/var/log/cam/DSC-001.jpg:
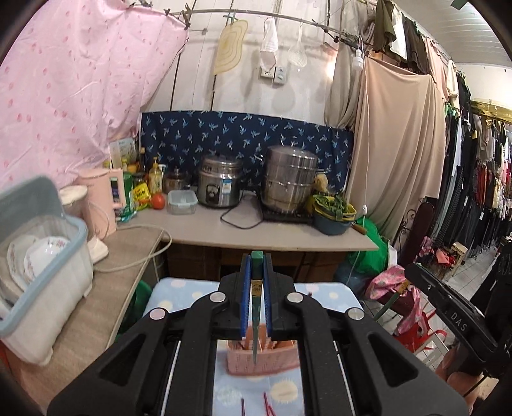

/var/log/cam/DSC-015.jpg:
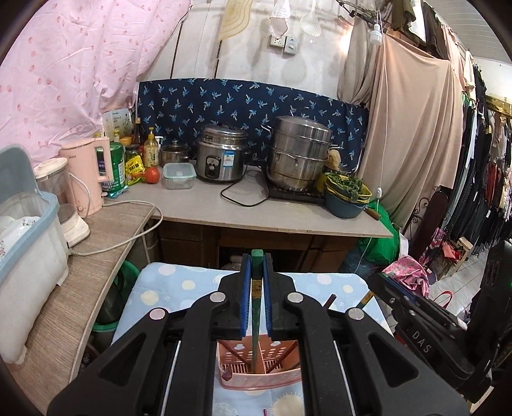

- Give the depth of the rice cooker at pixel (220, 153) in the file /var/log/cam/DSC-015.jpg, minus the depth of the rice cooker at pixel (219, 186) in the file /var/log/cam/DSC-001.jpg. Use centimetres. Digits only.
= -13.4
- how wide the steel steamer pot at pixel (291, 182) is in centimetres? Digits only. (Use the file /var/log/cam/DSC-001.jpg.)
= 25.2
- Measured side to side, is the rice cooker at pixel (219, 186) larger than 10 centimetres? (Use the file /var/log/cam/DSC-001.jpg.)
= yep
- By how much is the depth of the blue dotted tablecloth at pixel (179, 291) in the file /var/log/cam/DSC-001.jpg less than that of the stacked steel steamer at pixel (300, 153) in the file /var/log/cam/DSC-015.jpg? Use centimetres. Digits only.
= 25.8
